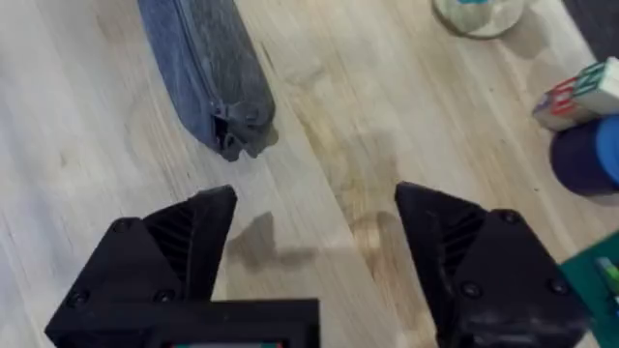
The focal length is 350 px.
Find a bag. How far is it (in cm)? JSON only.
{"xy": [198, 58], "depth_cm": 25.3}
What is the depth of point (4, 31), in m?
0.333
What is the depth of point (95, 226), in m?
0.313
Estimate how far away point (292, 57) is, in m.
0.350
